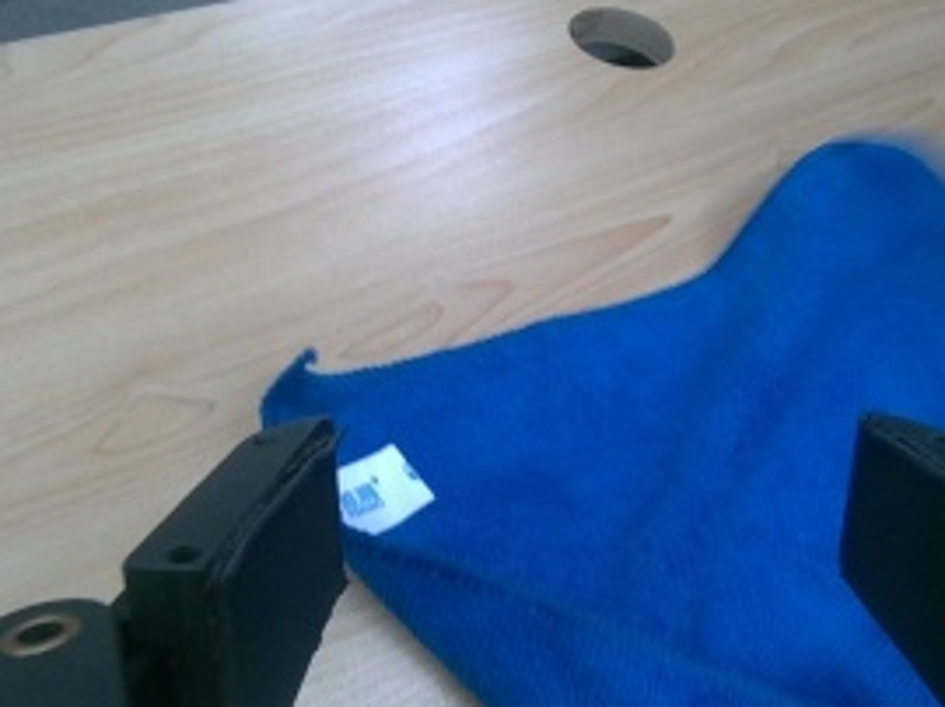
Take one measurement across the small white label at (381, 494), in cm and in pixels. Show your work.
True span ≈ 1.9 cm
Edges: (364, 459), (395, 522)
Span in the image = √((395 − 364)² + (522 − 459)²) = 70 px
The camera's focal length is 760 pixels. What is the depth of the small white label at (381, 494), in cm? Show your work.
Distance = focal length × true span / span in the image = 760 × 1.9 / 70 = 20.6 cm
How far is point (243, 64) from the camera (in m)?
0.294
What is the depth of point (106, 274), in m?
0.228
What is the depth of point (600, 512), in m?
0.203
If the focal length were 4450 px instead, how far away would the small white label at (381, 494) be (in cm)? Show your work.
Distance = focal length × true span / span in the image = 4450 × 1.9 / 70 = 120.8 cm
